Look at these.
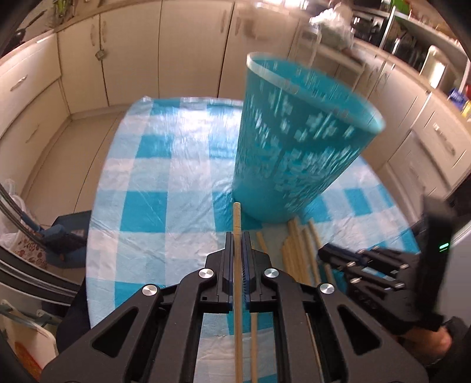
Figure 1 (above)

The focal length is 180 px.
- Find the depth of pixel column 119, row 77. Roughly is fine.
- 76 cm.
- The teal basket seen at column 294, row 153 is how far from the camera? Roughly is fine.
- 12 cm.
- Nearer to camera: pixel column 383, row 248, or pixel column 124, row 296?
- Pixel column 124, row 296.
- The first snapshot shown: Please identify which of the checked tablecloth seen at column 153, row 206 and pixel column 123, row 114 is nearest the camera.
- The checked tablecloth seen at column 153, row 206.
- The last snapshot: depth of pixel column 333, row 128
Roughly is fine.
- 9 cm.
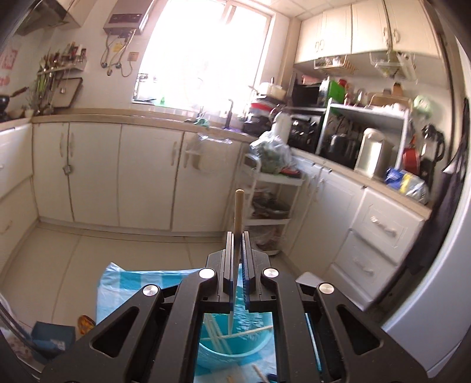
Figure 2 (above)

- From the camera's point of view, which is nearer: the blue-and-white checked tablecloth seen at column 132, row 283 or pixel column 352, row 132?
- The blue-and-white checked tablecloth seen at column 132, row 283.
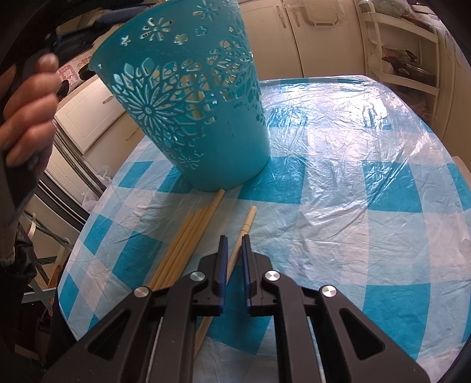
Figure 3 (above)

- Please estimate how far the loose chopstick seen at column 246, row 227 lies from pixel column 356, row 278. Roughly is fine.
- 9 cm.
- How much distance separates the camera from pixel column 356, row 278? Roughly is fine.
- 9 cm.
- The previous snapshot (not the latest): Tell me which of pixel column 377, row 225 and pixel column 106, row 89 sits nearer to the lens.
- Pixel column 377, row 225.
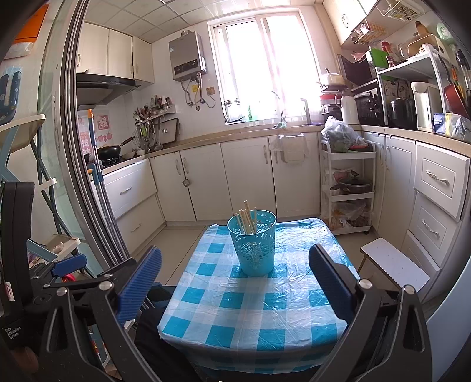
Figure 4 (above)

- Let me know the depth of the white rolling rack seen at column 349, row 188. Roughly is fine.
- 101 cm.
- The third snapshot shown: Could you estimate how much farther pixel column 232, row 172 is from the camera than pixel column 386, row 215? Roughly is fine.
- 6 cm.
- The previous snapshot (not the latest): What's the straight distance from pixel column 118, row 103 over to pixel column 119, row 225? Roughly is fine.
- 117 cm.
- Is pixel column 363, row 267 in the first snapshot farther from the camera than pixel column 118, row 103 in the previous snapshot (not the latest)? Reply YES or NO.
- NO.
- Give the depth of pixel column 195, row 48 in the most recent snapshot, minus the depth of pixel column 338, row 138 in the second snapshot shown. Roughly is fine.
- 32 cm.
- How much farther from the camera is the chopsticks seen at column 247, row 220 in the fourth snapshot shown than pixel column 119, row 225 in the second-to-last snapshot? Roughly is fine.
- 33 cm.
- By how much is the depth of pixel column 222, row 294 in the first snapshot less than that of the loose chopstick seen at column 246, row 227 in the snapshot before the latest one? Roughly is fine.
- 7 cm.
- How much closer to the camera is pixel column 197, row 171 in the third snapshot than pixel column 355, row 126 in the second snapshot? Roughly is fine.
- 106 cm.
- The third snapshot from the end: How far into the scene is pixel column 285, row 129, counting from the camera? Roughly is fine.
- 124 cm.
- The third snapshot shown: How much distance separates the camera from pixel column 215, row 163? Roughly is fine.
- 14 cm.
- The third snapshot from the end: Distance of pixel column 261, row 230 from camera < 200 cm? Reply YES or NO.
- YES.
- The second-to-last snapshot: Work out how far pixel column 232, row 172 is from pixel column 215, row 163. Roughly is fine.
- 2 cm.
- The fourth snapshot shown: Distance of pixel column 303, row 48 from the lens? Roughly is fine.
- 135 cm.
